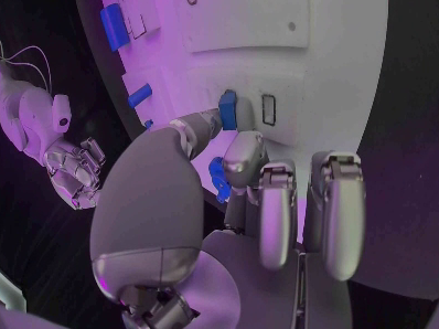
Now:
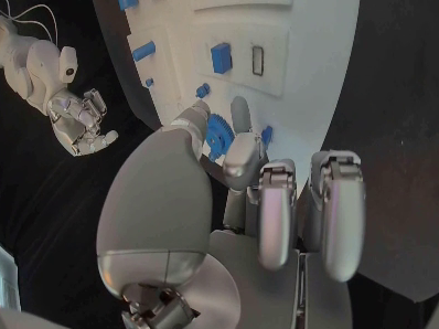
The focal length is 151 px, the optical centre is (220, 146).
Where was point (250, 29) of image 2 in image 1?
[259, 74]
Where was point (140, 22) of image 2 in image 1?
[134, 62]
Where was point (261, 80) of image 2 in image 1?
[273, 129]
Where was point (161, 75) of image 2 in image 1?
[161, 117]
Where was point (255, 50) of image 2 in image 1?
[265, 98]
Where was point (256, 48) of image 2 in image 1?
[266, 96]
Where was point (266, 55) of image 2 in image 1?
[278, 104]
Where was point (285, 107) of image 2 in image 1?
[299, 156]
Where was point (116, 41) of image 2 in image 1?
[112, 82]
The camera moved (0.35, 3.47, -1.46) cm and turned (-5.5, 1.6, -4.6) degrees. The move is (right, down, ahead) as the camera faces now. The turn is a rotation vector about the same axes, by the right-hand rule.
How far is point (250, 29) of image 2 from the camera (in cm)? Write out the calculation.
In image 1: (259, 74)
Lens distortion: too large to triangulate
Estimated depth: about 12.7 cm
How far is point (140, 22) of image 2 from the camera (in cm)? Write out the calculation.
In image 1: (134, 62)
Lens distortion: too large to triangulate
Estimated depth: about 21.4 cm
